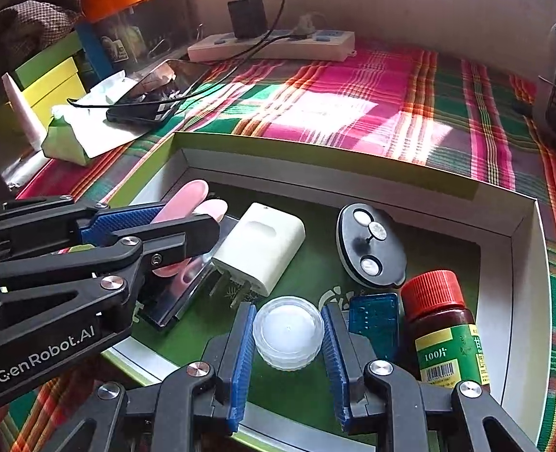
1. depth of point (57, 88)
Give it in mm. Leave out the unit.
381
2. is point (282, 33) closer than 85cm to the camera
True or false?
true
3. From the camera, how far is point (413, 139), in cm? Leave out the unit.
21.8
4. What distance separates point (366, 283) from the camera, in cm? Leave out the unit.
12.8
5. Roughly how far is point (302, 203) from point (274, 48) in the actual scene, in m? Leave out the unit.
0.290
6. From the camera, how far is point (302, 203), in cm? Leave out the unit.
18.6
